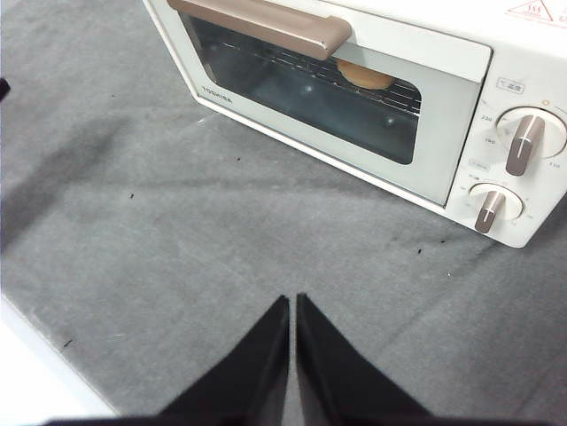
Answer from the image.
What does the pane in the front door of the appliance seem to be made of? Dark glass
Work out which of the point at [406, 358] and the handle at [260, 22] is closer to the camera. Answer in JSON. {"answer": "handle at [260, 22]"}
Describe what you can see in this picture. A white Toshiba toaster oven with a brownish handle, two knobs and a rounded tan item inside sits on a dark grey surface, with dark gripper fingers at the bottom edge.
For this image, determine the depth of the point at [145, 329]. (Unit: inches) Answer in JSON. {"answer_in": 14.5}
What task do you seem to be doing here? I seem to be using a toaster oven, perhaps to open it or to handle the food inside.
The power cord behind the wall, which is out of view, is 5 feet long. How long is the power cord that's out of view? The power cord is 5 feet long.
